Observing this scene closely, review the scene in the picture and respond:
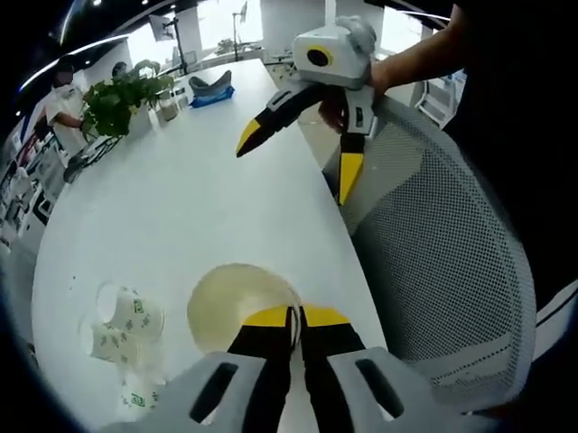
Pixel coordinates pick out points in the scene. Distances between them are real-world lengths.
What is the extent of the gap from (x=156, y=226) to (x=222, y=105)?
0.501 meters

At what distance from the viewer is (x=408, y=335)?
186 mm

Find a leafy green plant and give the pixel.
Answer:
[122, 97]

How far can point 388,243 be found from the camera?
0.275 meters

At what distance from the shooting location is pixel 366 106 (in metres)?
0.166

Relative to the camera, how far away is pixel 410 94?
1.600 m

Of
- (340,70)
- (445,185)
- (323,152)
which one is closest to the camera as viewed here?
(340,70)

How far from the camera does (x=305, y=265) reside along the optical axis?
24.0 cm

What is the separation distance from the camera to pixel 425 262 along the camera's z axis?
0.200m

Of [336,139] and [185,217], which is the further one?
[336,139]

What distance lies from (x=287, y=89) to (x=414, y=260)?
27.8cm

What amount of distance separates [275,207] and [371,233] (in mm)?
175

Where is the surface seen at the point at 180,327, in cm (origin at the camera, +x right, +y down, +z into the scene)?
(-14.7, 14.6, 18.5)

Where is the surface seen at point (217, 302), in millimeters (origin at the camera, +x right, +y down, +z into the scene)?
(-47, 53, 102)

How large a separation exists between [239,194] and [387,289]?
28.3cm

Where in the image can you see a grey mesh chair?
[452,244]

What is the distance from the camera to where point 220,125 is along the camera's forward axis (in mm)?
463

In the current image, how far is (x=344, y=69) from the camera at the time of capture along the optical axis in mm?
146

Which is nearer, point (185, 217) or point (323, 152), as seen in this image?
point (185, 217)
